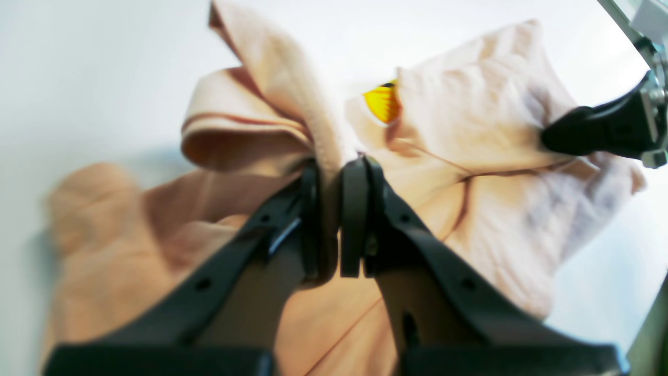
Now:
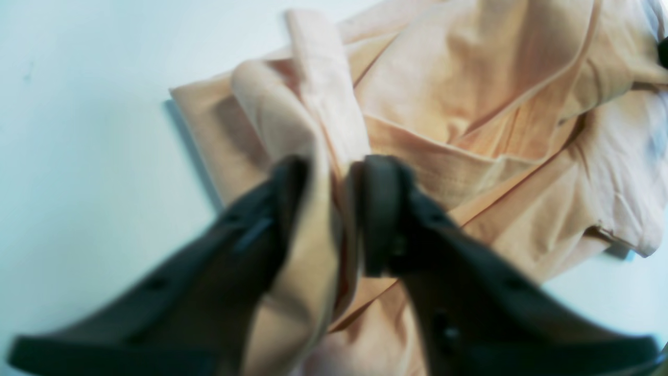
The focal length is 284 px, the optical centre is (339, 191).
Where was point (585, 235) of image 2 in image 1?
hidden
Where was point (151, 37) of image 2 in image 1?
[84, 157]
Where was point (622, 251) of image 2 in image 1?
hidden
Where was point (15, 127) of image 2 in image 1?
out of view
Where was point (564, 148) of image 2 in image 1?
[453, 230]
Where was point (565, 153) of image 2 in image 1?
[454, 235]
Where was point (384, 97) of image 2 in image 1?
hidden
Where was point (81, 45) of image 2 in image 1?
[17, 167]
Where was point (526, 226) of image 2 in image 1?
hidden
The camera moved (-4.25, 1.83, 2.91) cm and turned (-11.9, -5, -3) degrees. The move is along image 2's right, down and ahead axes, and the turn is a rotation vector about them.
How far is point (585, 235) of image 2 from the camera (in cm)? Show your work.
In image 1: hidden, so can't triangulate
Depth by eye ≈ 17.8 cm
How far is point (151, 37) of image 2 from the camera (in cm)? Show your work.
In image 1: (84, 157)
Lens distortion: small
Corrected for the turn = (84, 157) rotated by (11.9, 5, 3) degrees = (118, 87)
Shift in y = 87 − 37 = 50 px
Pixels from centre = 87 − 191 = -104 px
Depth = (focal length × move down − pixels from centre × move ahead) / shift = (284 × 1.83 − (-104) × 2.91) / 50 = (519.72 − (-302.64)) / 50 = 822.36 / 50 = 16.4 cm
